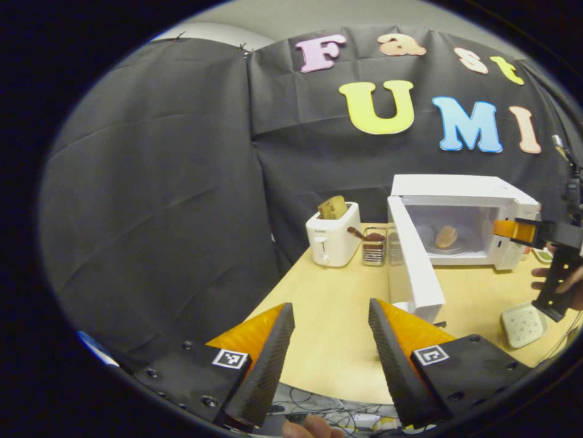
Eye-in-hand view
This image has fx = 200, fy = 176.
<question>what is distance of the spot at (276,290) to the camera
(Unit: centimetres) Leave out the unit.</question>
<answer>60.1</answer>
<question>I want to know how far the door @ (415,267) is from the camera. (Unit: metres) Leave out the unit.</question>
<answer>0.218</answer>
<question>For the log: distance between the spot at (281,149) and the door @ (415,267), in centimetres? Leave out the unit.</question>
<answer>94.2</answer>
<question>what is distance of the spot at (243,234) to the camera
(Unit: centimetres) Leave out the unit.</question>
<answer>96.0</answer>
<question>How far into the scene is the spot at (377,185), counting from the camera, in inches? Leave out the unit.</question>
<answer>34.9</answer>
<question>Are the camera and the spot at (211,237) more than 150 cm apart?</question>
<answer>no</answer>
